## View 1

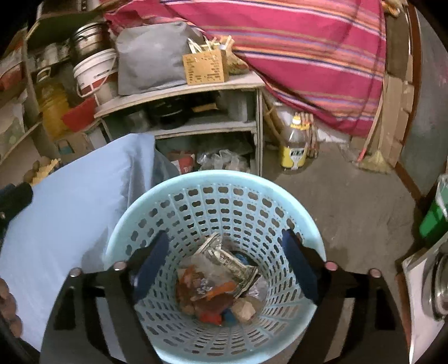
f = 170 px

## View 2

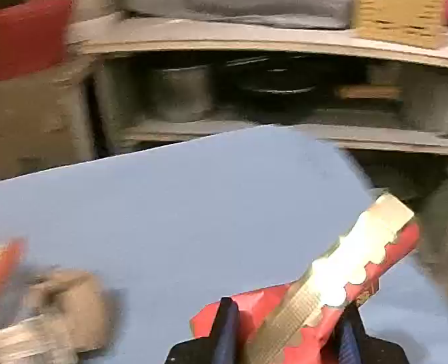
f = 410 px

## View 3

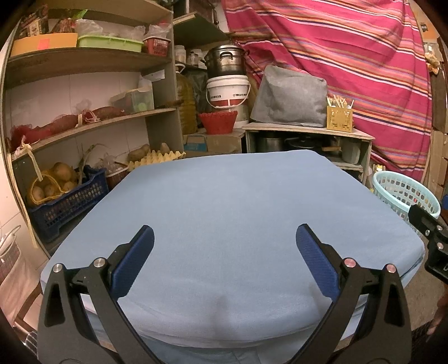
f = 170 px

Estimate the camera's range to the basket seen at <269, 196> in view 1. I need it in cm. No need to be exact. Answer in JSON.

{"answer_cm": 23}

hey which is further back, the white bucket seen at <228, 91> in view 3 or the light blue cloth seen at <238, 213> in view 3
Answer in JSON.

{"answer": "white bucket"}

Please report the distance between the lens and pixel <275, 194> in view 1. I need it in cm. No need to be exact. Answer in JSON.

{"answer_cm": 22}

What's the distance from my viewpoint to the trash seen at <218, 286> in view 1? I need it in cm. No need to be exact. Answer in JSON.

{"answer_cm": 27}

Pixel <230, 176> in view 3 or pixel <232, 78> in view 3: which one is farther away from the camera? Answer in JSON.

{"answer": "pixel <232, 78> in view 3"}

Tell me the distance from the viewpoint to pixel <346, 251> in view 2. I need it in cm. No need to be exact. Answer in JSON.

{"answer_cm": 10}

